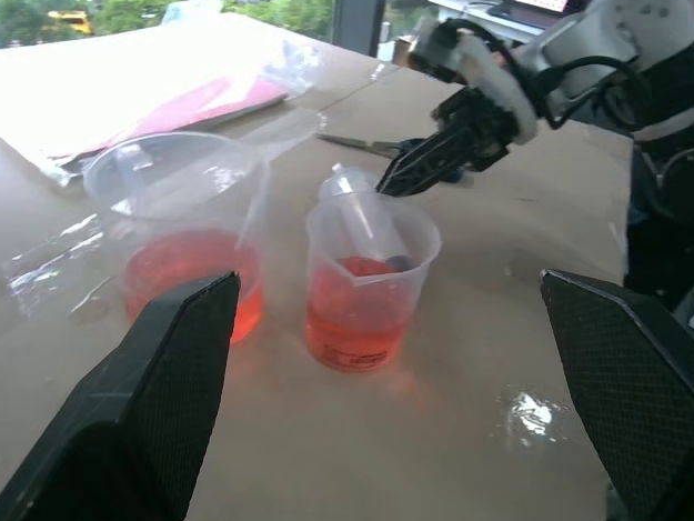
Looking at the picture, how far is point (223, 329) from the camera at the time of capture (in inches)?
3.49

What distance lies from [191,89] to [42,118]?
144 mm

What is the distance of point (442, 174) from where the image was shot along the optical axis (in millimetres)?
309

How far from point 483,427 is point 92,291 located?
0.843 ft

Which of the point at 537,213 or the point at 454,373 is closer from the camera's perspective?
the point at 454,373

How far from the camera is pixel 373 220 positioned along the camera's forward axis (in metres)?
0.28

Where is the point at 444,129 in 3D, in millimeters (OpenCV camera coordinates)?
(65, -87, 296)

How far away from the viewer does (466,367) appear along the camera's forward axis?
0.28 meters

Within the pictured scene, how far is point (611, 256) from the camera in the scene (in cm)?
38.6

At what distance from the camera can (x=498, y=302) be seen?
0.33 m

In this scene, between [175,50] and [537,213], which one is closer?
[537,213]

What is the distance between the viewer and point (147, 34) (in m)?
0.59

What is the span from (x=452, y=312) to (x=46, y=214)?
31.4cm

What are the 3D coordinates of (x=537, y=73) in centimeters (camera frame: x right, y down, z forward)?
(12.4, -12.1, 28.6)

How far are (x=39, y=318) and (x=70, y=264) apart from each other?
0.157 ft

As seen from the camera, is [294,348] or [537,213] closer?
[294,348]

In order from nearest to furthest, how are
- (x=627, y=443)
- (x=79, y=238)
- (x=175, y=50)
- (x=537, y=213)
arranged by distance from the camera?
(x=627, y=443) → (x=79, y=238) → (x=537, y=213) → (x=175, y=50)

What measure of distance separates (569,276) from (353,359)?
18.7cm

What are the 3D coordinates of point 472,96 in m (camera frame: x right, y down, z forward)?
(0.081, -0.106, 0.286)

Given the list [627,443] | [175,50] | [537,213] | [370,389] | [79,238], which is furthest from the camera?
[175,50]

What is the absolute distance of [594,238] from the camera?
40.6cm

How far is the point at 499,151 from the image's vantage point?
30.4 centimetres

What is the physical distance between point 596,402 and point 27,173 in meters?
0.45
